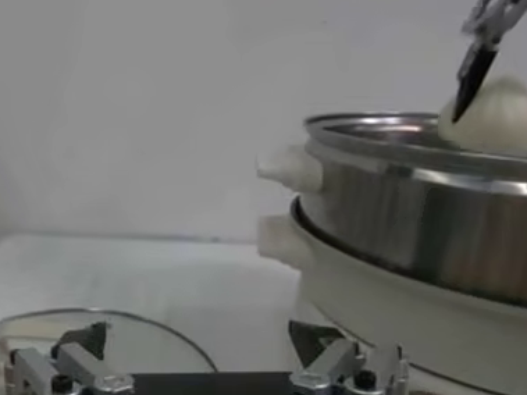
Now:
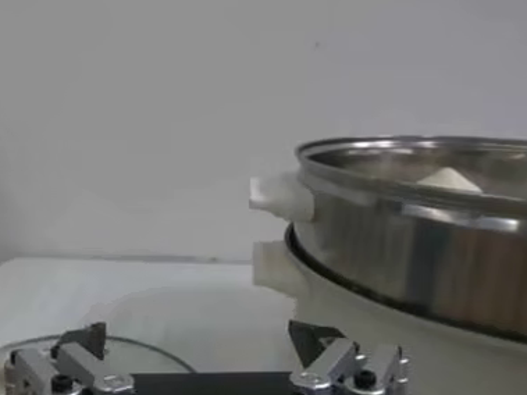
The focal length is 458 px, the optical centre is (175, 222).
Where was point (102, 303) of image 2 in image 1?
[103, 279]
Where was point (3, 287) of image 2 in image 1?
[3, 262]
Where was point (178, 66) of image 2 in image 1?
[182, 40]
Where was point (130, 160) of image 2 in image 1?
[132, 137]
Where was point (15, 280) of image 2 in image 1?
[16, 255]
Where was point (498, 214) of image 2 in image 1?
[511, 178]
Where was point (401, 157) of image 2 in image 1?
[409, 135]
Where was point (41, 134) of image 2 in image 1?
[42, 108]
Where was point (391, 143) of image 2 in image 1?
[399, 120]
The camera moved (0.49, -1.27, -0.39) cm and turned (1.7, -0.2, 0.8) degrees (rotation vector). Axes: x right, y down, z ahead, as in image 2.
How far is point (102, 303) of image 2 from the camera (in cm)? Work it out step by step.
Same point in image 1: (103, 279)
Lens distortion: small
Corrected for the turn = (103, 279) rotated by (-1.7, 0.2, -0.8) degrees = (105, 294)
Shift in y = 294 - 303 = -9 px, too small to triangulate
Depth by eye: about 58.7 cm
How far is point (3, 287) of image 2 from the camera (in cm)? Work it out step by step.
Same point in image 1: (3, 262)
Lens distortion: small
Corrected for the turn = (3, 262) rotated by (-1.7, 0.2, -0.8) degrees = (5, 278)
Shift in y = 278 - 287 = -9 px, too small to triangulate
Depth by eye: about 63.6 cm
